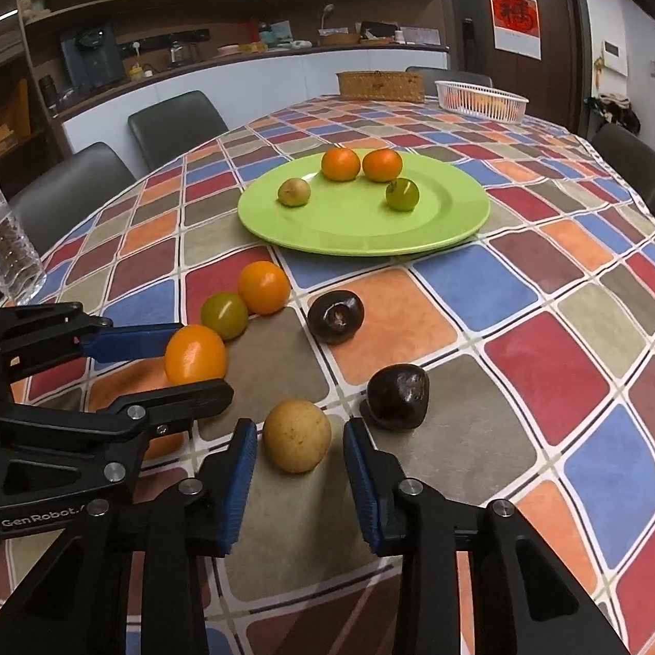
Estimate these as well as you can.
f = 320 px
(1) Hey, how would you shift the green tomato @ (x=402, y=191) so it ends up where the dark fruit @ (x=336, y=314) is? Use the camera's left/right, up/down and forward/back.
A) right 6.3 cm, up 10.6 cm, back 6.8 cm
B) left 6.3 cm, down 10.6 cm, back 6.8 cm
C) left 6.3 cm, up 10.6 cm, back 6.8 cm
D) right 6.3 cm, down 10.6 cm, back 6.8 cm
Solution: B
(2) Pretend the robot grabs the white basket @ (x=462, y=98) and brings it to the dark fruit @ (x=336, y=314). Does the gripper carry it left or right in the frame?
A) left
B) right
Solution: A
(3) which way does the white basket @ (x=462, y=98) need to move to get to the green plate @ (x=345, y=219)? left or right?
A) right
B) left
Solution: B
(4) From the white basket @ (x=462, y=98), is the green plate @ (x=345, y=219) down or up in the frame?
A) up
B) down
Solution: B
